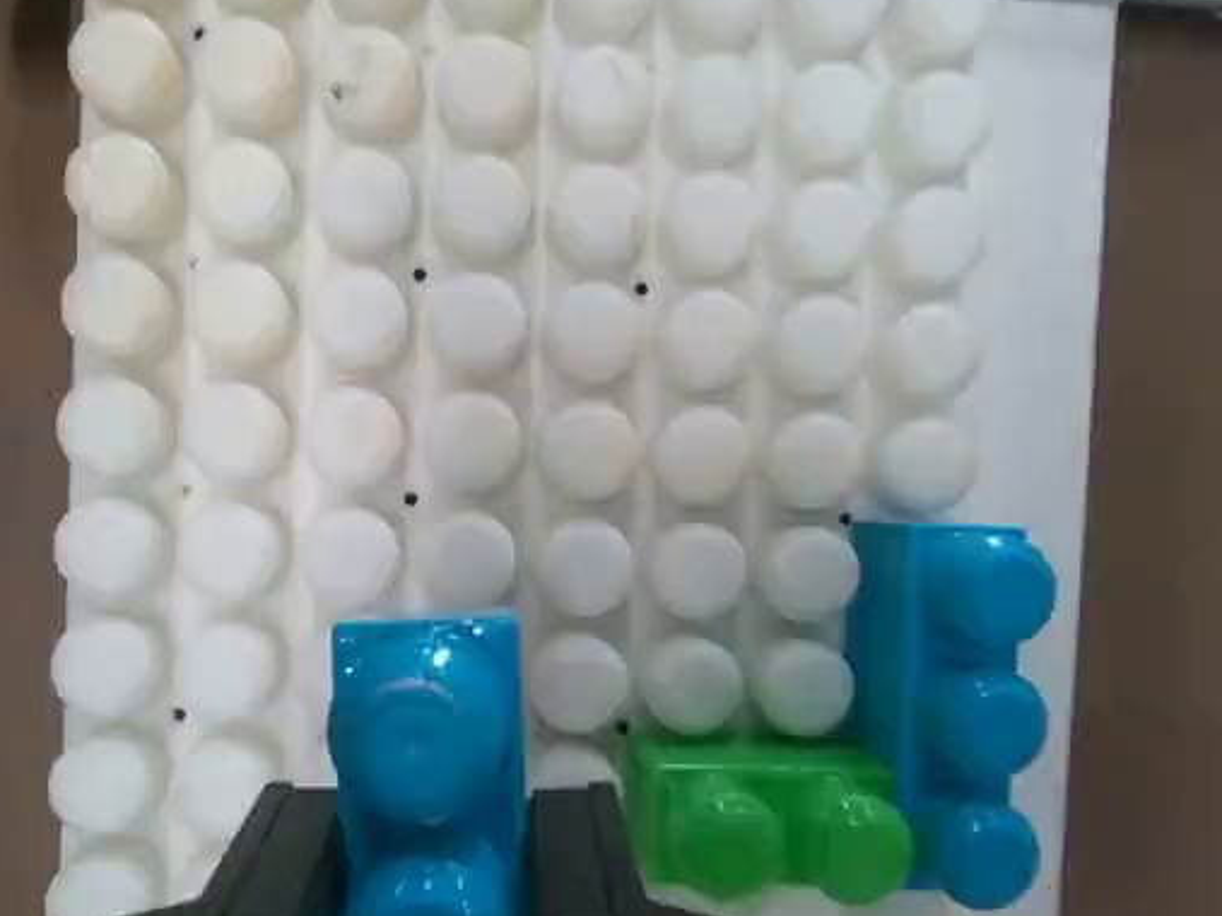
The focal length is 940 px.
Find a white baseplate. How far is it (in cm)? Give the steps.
Pixel: (521, 276)
Opposite edges: (65, 452), (1080, 517)
Size in pixels = √((1080 − 65)² + (517 − 452)²) = 1017 px
True size ≈ 29.3 cm
Depth = focal length × true size ÷ size in pixels = 940 × 29.3 ÷ 1017 = 27.1 cm
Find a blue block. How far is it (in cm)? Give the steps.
Pixel: (950, 601)
Opposite edges: (935, 886), (955, 527)
Size in pixels = √((955 − 935)² + (886 − 527)²) = 360 px
True size ≈ 8.7 cm
Depth = focal length × true size ÷ size in pixels = 940 × 8.7 ÷ 360 = 22.7 cm
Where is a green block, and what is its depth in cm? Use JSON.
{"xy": [736, 818], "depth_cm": 21.7}
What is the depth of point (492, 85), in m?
0.24
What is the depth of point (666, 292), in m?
0.26
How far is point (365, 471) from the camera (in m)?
0.25
